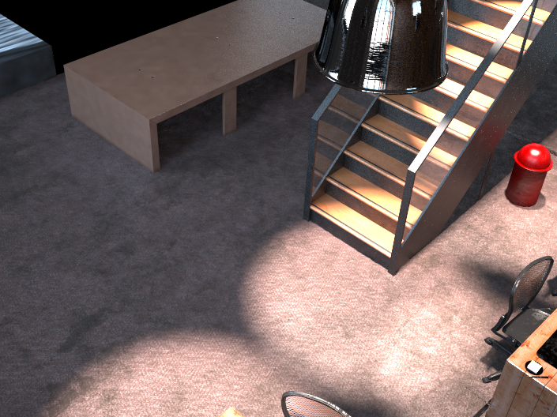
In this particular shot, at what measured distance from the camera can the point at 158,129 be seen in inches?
344

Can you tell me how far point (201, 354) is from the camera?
611 centimetres

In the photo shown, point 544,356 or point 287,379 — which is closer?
point 544,356

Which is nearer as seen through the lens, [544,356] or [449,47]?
[544,356]

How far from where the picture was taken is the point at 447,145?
6.47m

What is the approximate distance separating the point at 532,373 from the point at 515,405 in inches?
15.1

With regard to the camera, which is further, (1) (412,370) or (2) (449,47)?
(2) (449,47)

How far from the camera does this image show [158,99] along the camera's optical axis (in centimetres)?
791

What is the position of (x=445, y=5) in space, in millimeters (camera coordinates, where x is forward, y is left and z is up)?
(2101, -506, 612)

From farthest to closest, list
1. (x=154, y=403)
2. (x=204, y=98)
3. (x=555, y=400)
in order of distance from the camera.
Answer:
(x=204, y=98), (x=154, y=403), (x=555, y=400)

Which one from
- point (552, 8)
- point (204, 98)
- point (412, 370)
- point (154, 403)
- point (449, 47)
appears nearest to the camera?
point (154, 403)

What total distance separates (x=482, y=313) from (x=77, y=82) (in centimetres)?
528

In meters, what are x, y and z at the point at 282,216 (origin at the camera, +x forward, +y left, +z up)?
(7.55, -0.04, -0.09)

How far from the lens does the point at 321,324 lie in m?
6.43

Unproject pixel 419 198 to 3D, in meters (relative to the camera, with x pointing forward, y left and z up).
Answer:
(6.57, -1.32, 0.09)

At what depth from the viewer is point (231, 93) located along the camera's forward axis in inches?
331

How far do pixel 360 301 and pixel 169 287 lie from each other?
1.82m

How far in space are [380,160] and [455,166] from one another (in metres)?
0.81

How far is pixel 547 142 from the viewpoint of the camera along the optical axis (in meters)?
8.88

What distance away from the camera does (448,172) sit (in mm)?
6806

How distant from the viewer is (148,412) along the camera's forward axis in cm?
563

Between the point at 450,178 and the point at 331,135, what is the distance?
1254 millimetres

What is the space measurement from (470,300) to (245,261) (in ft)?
7.26
